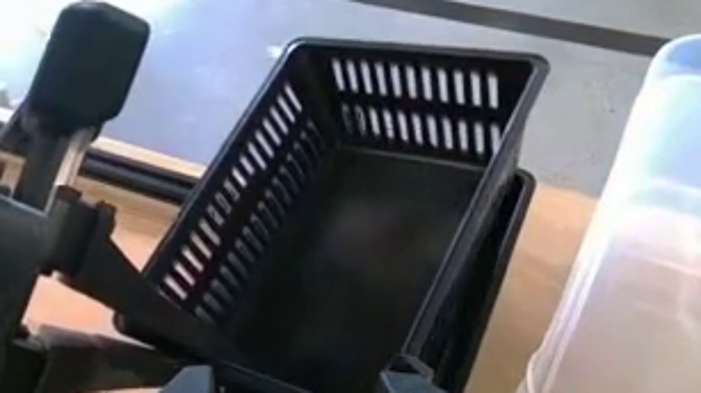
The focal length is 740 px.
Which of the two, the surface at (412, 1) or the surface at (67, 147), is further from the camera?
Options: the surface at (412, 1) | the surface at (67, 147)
the surface at (412, 1)
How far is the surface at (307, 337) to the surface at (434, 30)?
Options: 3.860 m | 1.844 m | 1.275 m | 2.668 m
1.844 m
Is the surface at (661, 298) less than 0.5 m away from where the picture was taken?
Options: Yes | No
Yes
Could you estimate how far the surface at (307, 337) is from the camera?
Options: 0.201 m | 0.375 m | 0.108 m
0.375 m
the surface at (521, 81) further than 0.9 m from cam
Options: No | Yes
No
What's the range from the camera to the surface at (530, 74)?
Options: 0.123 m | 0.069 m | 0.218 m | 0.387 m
0.387 m
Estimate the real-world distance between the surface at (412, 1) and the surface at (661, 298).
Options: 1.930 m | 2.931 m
1.930 m
